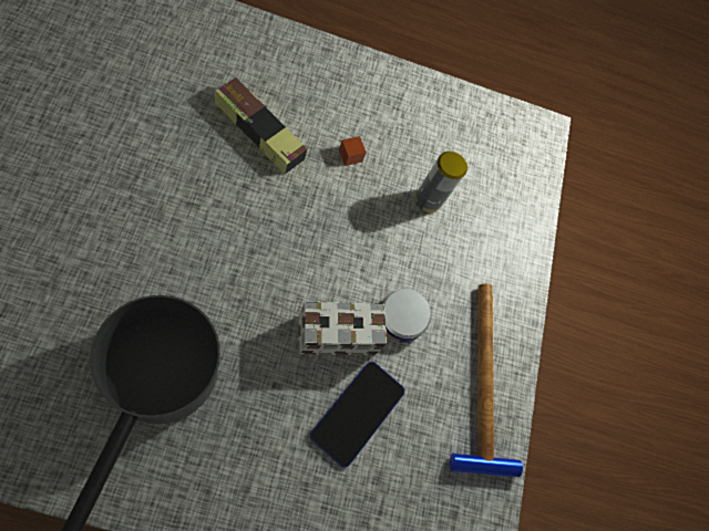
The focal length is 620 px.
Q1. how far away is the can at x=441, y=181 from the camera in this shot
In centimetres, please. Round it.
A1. 101

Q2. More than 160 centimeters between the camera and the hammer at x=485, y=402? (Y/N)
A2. N

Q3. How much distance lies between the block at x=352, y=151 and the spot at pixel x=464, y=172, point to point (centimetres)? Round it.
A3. 21

